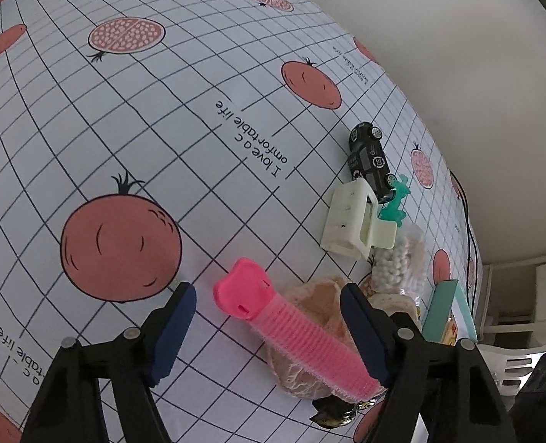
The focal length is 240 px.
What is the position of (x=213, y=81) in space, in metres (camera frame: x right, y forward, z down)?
(-0.040, 0.137, -0.096)

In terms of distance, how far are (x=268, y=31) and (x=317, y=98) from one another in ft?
0.299

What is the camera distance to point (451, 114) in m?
0.282

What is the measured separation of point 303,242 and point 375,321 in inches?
3.05

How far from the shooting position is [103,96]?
10.0 cm

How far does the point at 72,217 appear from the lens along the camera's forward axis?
0.086 m

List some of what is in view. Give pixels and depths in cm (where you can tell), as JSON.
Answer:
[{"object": "beige lace cloth", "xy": [317, 303]}, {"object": "pink ribbed hair roller", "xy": [287, 329], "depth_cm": 9.4}]

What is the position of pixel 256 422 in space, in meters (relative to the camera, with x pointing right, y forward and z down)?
(-0.009, 0.109, 0.127)

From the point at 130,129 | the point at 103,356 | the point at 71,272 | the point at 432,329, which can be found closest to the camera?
the point at 103,356

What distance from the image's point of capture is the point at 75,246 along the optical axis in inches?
3.35

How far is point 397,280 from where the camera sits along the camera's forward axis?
0.151 meters

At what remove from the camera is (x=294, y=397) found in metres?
0.124

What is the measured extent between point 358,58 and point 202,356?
1.159ft

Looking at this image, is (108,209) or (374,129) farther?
(374,129)

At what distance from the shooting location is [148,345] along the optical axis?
6.1 centimetres

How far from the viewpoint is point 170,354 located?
0.070m

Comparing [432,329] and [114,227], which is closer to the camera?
[114,227]

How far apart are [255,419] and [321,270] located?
109 millimetres
